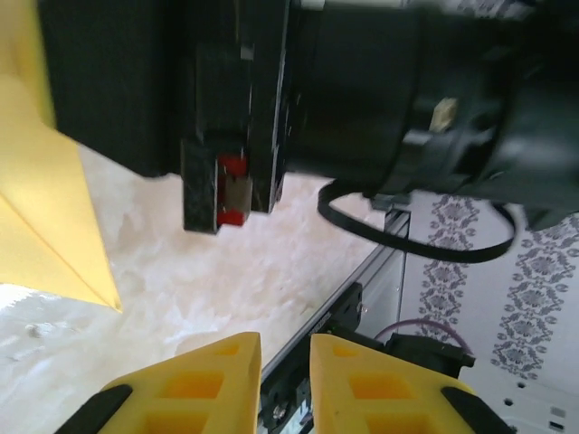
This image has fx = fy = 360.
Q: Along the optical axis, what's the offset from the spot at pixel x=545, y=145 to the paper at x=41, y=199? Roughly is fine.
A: Approx. 5 centimeters.
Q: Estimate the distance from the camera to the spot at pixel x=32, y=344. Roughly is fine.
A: Approx. 15 centimeters.
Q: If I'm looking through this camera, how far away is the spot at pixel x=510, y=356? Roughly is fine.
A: Approx. 60 centimeters.
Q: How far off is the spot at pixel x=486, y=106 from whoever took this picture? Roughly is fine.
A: Approx. 8 centimeters.
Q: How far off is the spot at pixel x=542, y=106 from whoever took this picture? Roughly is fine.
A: Approx. 8 centimeters.
